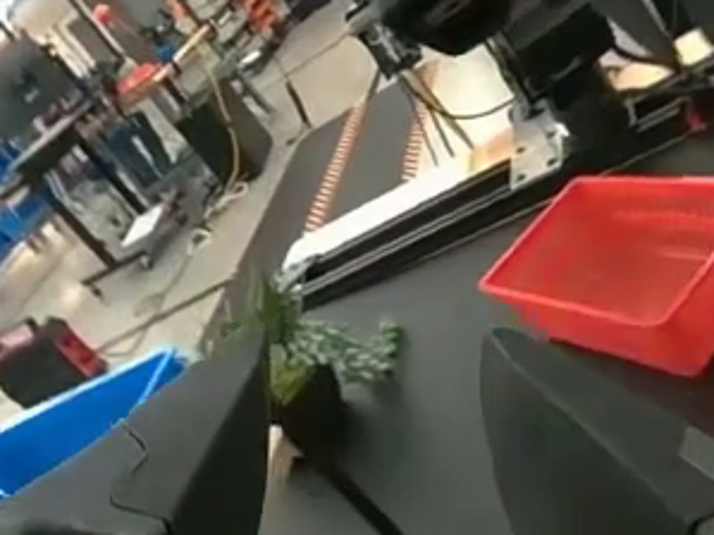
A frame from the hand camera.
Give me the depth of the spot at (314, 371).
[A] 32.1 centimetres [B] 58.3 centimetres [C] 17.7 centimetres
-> [B] 58.3 centimetres
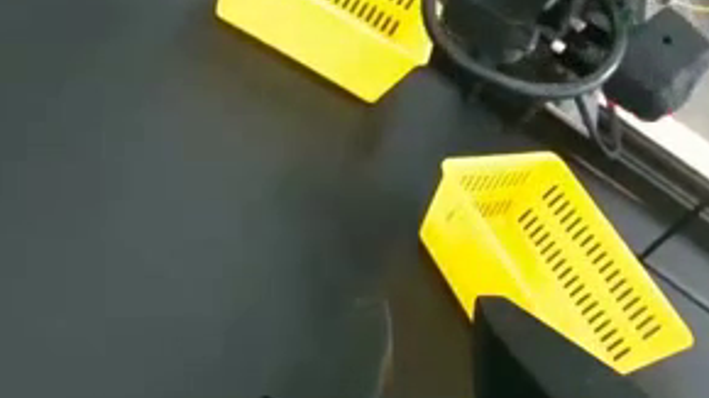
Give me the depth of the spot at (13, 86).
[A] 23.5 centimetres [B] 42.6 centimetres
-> [B] 42.6 centimetres
